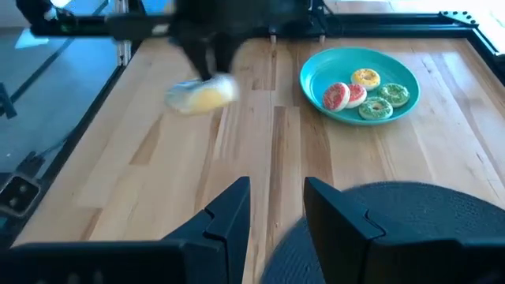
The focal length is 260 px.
| gripper lateral delta to the tiny red-pink donut at (337, 94) | right by 11.6 cm |
| tool tip to the tiny red-pink donut at (337, 94) along axis | 31.7 cm |
| the plate at (328, 68) side relative to gripper (left/right) | right |
| the pale green iced donut at (375, 109) lateral displacement from the fingertips | right by 17.8 cm |
| fingertip plane to the plate at (328, 68) | 41.7 cm |
| gripper advance needed to reach the pale green iced donut at (375, 109) | 30.9 cm |
| hand-cam up/down offset from the gripper's centerline to the plate at (328, 68) | up by 1.7 cm |
